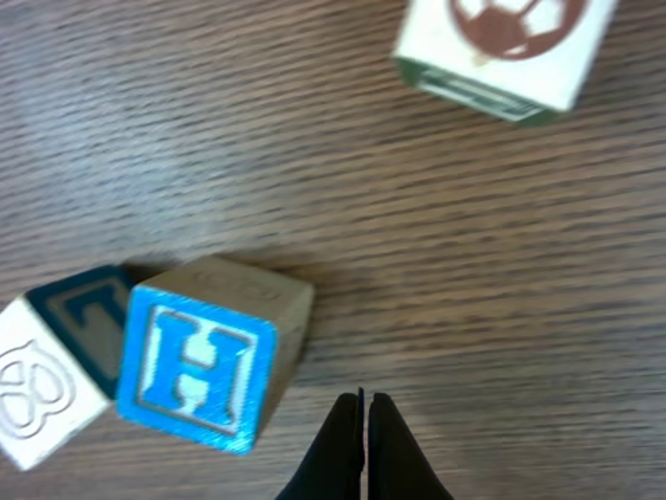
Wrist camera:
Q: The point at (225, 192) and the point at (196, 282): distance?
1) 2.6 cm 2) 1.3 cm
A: 1
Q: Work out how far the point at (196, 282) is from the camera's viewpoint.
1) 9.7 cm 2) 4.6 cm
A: 1
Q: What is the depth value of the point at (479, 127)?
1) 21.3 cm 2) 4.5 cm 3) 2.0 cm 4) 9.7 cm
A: 4
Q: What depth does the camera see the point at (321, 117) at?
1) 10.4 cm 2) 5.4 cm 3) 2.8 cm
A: 1
